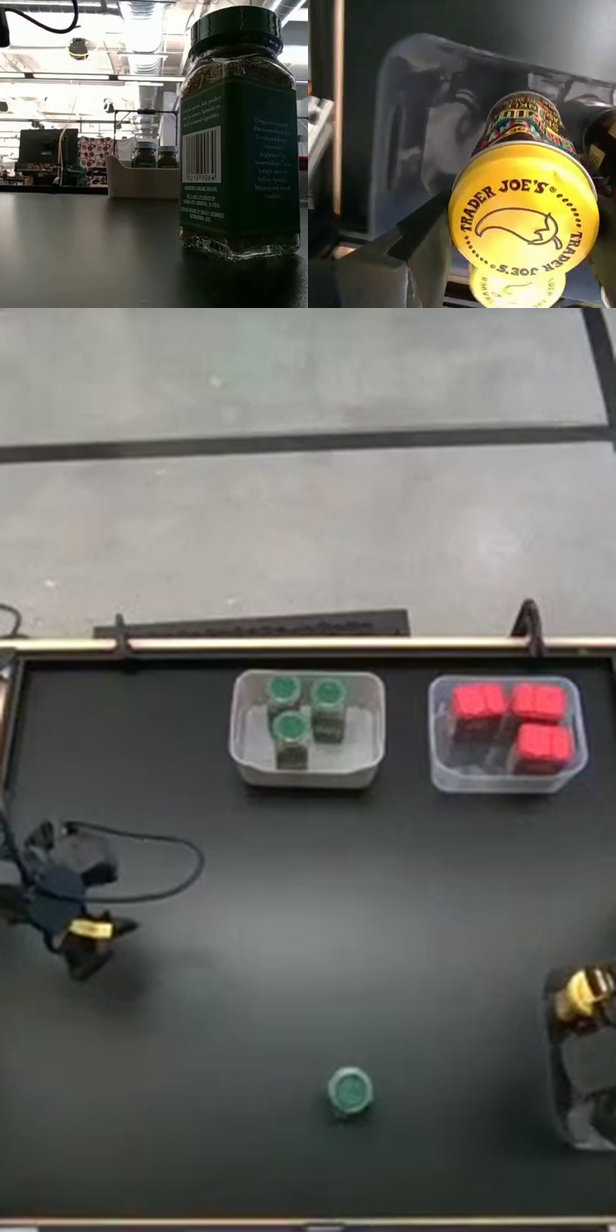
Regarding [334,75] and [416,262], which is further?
[334,75]

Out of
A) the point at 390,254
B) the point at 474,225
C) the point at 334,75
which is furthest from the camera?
the point at 334,75

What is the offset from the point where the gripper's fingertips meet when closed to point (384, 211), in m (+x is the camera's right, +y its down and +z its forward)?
(-0.073, 0.019, 0.081)

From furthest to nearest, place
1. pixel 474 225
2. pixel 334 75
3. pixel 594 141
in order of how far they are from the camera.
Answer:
pixel 334 75 → pixel 594 141 → pixel 474 225

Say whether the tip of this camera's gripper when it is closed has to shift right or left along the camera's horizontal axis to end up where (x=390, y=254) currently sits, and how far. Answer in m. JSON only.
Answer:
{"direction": "left", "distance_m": 0.038}

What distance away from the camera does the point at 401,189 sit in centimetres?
21.5

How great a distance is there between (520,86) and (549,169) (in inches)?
5.85

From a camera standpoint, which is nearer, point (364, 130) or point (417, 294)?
point (417, 294)

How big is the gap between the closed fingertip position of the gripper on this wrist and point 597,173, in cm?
10.4

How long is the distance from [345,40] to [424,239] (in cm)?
19.9

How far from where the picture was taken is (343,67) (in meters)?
0.228

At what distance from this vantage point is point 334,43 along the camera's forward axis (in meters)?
0.223

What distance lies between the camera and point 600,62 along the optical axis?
198 mm

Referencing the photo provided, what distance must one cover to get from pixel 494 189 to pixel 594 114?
0.546ft

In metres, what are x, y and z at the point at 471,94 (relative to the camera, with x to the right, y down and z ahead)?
(0.008, -0.047, 0.221)

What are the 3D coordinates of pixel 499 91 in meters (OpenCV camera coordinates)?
(0.030, -0.049, 0.216)

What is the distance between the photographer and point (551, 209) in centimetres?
8.0

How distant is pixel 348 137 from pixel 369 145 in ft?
0.060

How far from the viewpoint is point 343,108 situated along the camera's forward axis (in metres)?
0.240

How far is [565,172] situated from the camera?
0.253ft

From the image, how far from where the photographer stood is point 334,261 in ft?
0.138

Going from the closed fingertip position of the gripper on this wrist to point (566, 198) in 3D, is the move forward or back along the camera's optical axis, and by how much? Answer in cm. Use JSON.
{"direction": "back", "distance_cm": 2.9}

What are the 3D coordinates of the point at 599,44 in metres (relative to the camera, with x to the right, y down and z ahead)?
(0.102, -0.081, 0.194)

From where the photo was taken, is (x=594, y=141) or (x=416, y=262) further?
(x=594, y=141)

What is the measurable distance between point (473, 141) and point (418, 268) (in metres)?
0.166

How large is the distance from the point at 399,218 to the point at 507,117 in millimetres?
130

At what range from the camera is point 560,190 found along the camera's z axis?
3.05 inches
